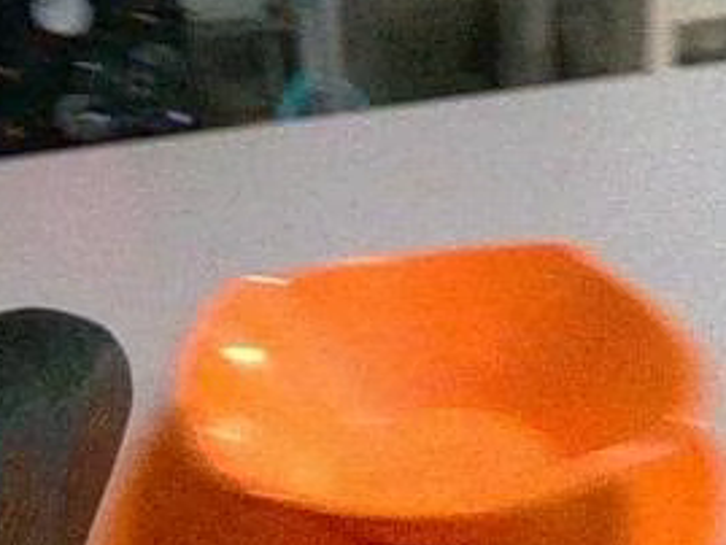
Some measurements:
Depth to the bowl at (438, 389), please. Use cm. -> The camera is 42.9 cm from the bowl at (438, 389).
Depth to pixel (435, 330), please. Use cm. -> The camera is 43.6 cm from pixel (435, 330).
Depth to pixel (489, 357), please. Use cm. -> The camera is 43.0 cm from pixel (489, 357).
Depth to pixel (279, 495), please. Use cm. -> The camera is 29.1 cm from pixel (279, 495).
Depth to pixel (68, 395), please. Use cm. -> The camera is 8.8 cm from pixel (68, 395).
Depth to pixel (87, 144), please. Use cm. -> The camera is 110.2 cm from pixel (87, 144).
